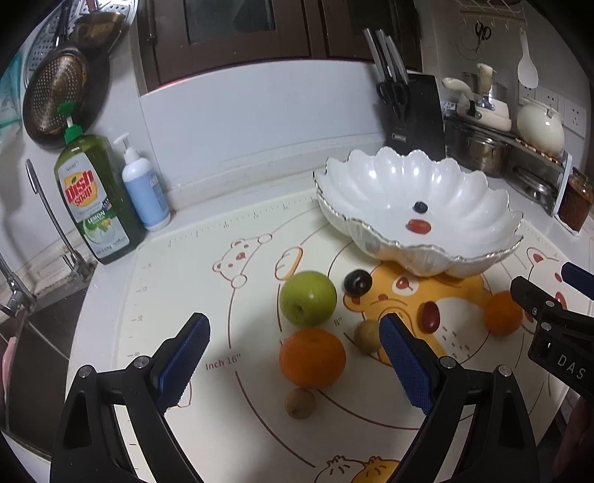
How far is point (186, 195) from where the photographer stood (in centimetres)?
41.0

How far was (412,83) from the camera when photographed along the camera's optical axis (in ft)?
1.046

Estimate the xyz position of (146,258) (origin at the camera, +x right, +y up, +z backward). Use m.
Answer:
(-0.233, -0.010, -0.307)

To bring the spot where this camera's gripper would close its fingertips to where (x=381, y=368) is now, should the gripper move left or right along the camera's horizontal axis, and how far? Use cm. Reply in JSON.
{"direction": "right", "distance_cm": 7.1}

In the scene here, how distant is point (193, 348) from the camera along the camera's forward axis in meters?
0.088

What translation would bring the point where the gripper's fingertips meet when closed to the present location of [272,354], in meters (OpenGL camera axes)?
(-0.018, -0.052, -0.050)

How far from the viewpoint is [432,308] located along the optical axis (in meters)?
0.173

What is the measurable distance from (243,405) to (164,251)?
262 mm

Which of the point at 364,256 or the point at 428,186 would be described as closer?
the point at 364,256

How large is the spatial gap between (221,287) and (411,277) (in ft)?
0.693

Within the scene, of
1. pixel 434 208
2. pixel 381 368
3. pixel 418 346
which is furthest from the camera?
pixel 434 208

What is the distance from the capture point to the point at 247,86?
34.1 cm

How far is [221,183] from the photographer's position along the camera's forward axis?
42.5 centimetres

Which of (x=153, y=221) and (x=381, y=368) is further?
(x=153, y=221)

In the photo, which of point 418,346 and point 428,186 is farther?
point 428,186

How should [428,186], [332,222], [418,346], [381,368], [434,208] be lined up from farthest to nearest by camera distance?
[428,186]
[434,208]
[332,222]
[381,368]
[418,346]

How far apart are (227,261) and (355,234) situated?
16.2cm

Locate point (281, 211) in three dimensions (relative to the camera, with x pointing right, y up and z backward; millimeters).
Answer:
(-20, 64, -356)

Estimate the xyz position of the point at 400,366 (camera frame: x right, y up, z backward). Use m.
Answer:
(0.045, -0.049, -0.082)

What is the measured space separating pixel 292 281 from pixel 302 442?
129mm

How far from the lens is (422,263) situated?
17.0 centimetres

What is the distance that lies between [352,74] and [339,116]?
11.3 centimetres

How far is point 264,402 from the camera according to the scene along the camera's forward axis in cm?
14.8

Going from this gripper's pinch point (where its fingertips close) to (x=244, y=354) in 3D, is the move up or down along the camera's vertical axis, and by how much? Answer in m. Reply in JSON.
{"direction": "down", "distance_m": 0.054}

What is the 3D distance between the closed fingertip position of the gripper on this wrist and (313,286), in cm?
5.0

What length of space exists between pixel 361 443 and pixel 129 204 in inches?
17.46

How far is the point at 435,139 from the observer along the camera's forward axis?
42.0 centimetres
